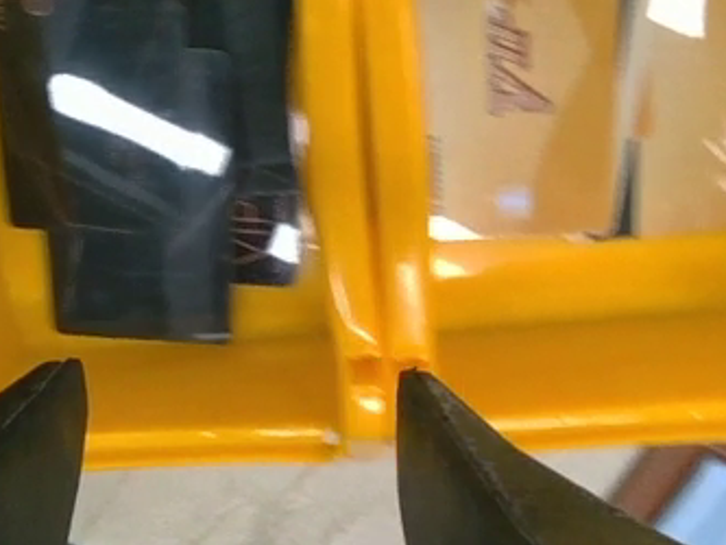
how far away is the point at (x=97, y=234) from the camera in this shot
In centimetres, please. 26.0
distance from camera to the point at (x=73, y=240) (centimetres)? 26.1
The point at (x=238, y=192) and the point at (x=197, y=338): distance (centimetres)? 4.5
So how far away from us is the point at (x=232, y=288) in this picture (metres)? 0.266
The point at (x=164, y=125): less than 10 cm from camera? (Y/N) N
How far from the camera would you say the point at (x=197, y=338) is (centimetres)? 27.0
